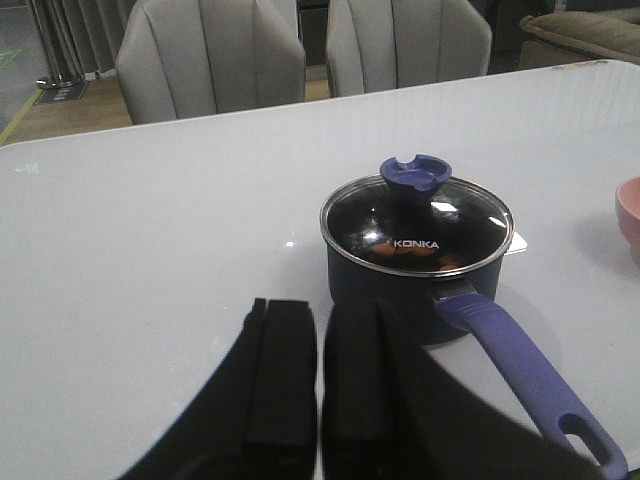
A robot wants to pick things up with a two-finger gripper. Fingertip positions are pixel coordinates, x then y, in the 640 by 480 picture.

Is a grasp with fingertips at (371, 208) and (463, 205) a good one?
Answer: Yes

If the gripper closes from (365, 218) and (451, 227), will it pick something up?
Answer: No

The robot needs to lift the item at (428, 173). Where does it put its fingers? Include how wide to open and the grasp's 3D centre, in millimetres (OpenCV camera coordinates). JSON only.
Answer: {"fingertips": [[368, 204], [463, 207]], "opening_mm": 81, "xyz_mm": [81, -10, 425]}

